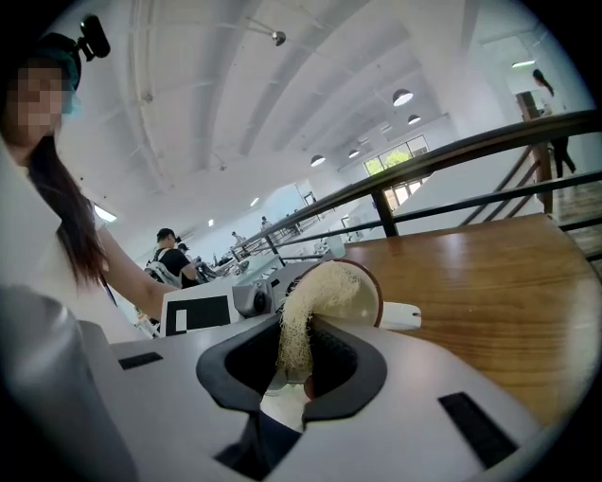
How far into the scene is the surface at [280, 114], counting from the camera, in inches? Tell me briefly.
The camera sees the surface at [280, 114] at a depth of 111 in.
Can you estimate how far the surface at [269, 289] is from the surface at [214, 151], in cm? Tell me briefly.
The straight-line distance between the surface at [214, 151] and the surface at [269, 289] is 421 cm.
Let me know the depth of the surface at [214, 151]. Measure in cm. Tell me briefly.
Along the camera's viewing axis, the surface at [214, 151] is 295 cm out.
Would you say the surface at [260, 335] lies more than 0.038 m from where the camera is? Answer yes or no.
yes
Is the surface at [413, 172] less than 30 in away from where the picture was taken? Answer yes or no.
yes
